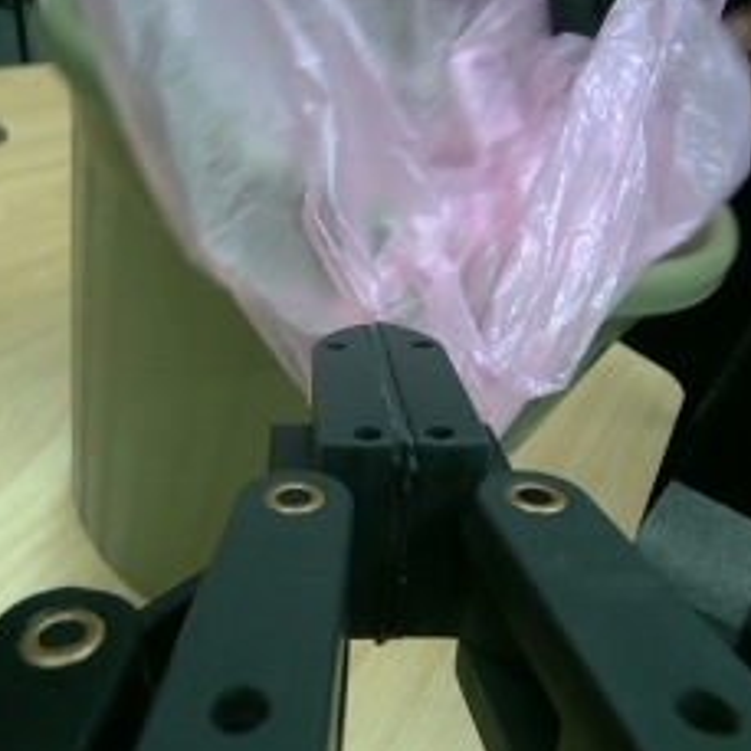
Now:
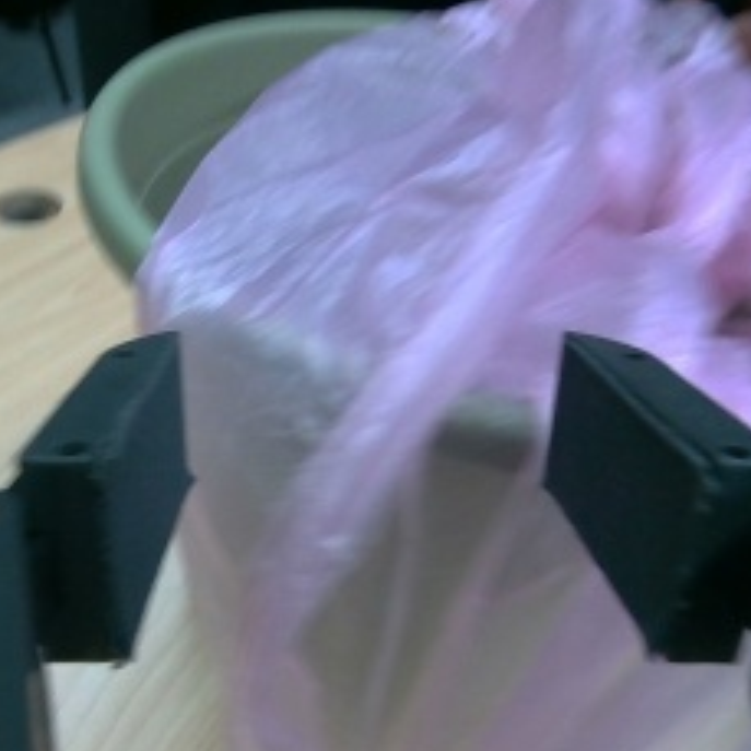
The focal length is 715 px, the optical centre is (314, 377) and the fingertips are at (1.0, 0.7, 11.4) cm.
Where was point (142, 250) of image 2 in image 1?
[97, 62]
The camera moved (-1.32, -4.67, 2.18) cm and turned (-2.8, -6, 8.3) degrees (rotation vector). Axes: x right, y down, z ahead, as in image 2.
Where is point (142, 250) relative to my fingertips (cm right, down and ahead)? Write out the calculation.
In image 1: (97, 62)
Lens distortion: small
Without the rotation = (97, 62) rotated by (2.8, 6, -8.3) degrees = (128, 59)
Disparity in y = 59 − 250 = -191 px
Pixels from centre = 59 − 377 = -318 px
Depth = (focal length × move down − pixels from centre × move ahead) ÷ disparity = (715 × (-4.67) − (-318) × 2.18) ÷ (-191) = (-3339.05 − (-693.24)) ÷ (-191) = -2645.81 ÷ (-191) = 13.9 cm
Right of the camera = (x − centre x) × depth ÷ focal length = (142 − 314) × 13.9 ÷ 715 = -3.3 cm
Down from the camera = (y − centre y) × depth ÷ focal length = (250 − 377) × 13.9 ÷ 715 = -2.5 cm
Offset = (right, down, depth) − fingertips = (-3.3, -2.5, 13.9) − (1.0, 0.7, 11.4) = (-4.3, -3.2, 2.5) cm
Between the fingers? no
